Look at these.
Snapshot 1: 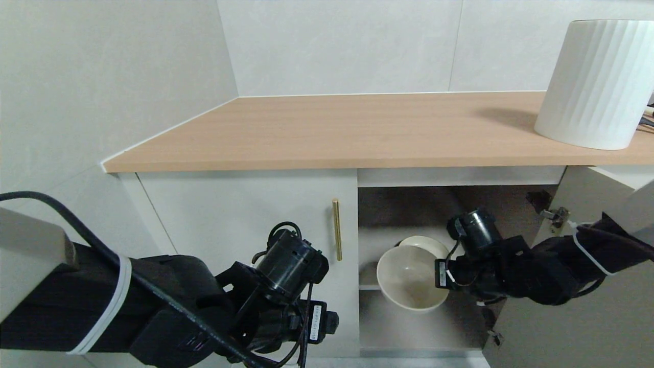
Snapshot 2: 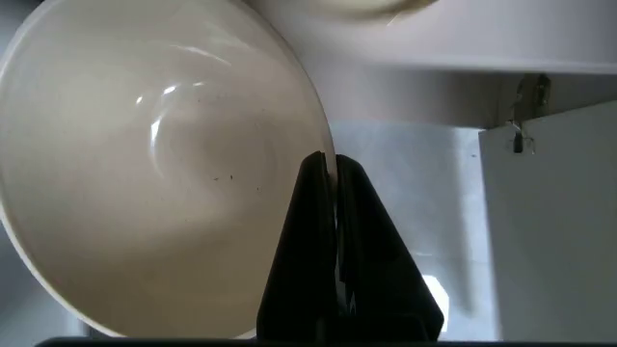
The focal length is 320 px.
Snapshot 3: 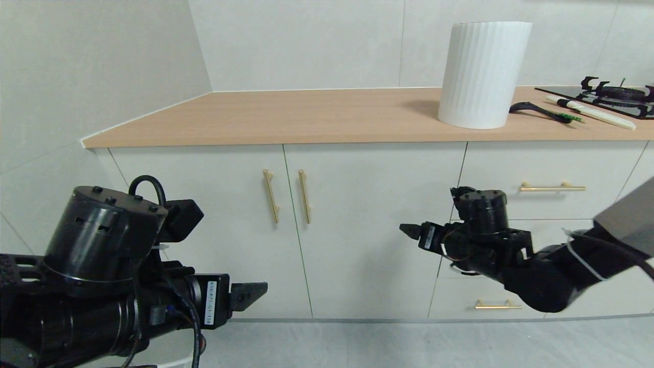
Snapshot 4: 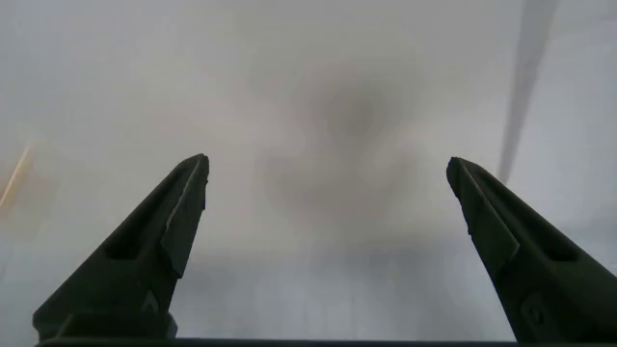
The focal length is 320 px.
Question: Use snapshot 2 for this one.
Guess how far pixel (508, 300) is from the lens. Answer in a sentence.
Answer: The depth is 46.0 centimeters.

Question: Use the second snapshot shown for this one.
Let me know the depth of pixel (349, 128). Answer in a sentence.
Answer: The camera is 64.6 centimeters from pixel (349, 128).

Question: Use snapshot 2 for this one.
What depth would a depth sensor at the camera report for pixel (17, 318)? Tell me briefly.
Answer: Depth: 64.4 centimeters.

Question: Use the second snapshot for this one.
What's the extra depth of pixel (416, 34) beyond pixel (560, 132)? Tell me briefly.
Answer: Around 15.8 centimeters, I think.

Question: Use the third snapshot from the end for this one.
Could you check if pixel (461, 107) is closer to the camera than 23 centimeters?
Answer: Nope

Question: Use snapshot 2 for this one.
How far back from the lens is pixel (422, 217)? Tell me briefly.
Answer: 62.9 centimeters.

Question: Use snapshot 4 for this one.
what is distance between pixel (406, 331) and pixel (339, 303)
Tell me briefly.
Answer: Around 15.1 centimeters, point to point.

